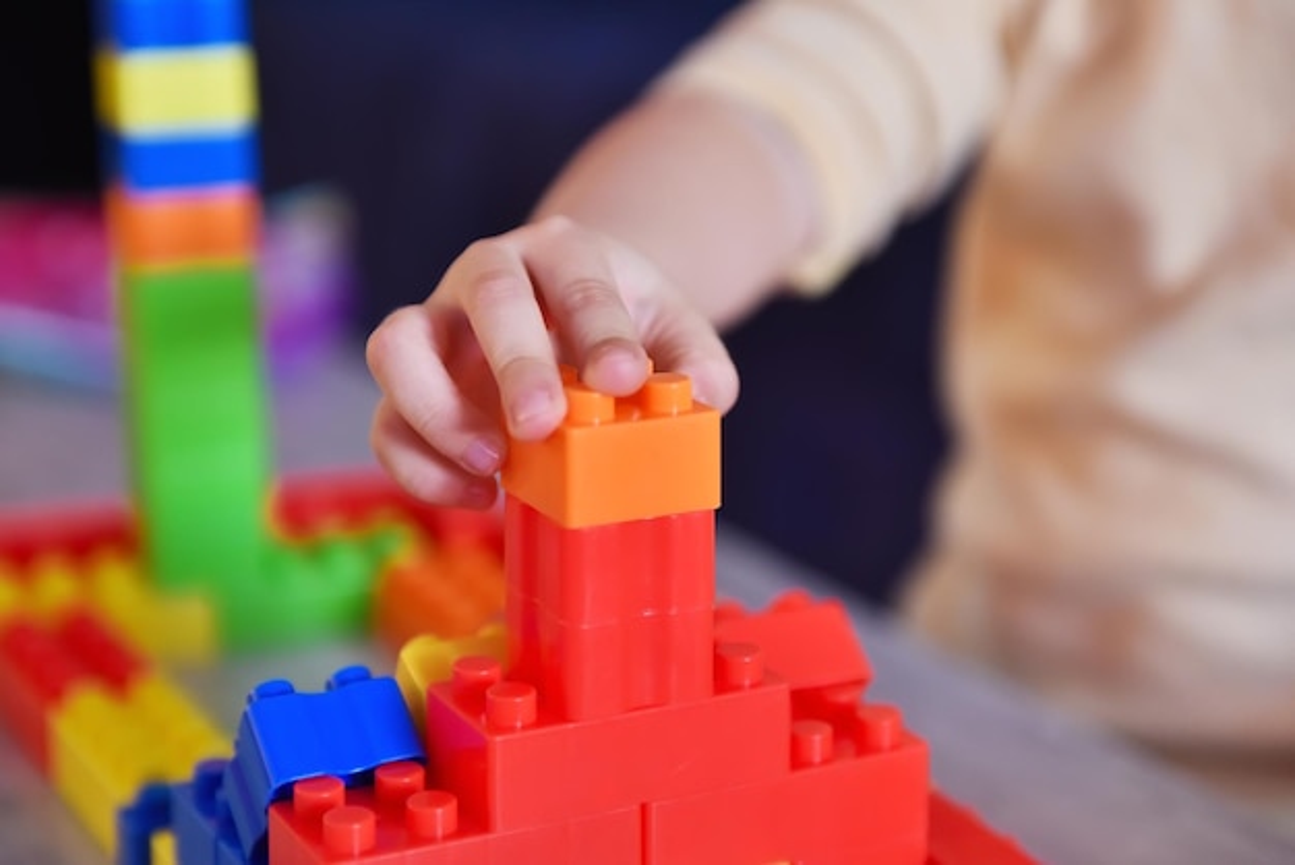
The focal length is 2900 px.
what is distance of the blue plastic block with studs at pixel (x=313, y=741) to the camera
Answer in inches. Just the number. 22.1
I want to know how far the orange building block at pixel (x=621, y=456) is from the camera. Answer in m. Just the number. 0.542
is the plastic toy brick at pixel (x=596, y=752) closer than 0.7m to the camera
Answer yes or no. Yes.
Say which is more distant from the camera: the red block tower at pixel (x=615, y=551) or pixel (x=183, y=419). pixel (x=183, y=419)
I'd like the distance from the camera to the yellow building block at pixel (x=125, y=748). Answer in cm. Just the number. 71.2
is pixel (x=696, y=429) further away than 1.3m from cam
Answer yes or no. No.
